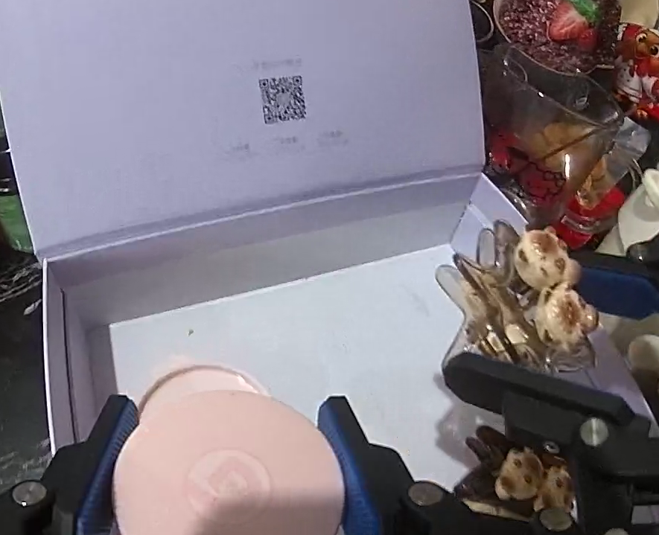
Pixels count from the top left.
Query: Say which is nearer to the lens: pixel (59, 202) or pixel (343, 202). Reply in plain English.
Result: pixel (59, 202)
Query: From this vantage point, how far off is pixel (225, 52)? Measure in mm. Reply in plain English.
Result: I'd say 165 millimetres.
Query: How far is pixel (501, 290) from where the picture was taken? Measure in mm. Reply in plain English.
Result: 129 millimetres or so.
Query: Length of the straight line joining pixel (428, 382) and pixel (225, 52)? Measure in mm. Reply in plain English.
Result: Straight line: 173 millimetres.
Query: distance from camera to pixel (428, 382)? Measure in mm. Reply in plain English.
Result: It's roughly 215 millimetres from the lens.
Query: Along the viewing direction, how far away is pixel (365, 231)? Measure in mm. Reply in plain English.
Result: About 232 millimetres.
Query: Camera-to-pixel (297, 53) range? Measure in mm. Reply in plain English.
Result: Estimated at 177 millimetres.
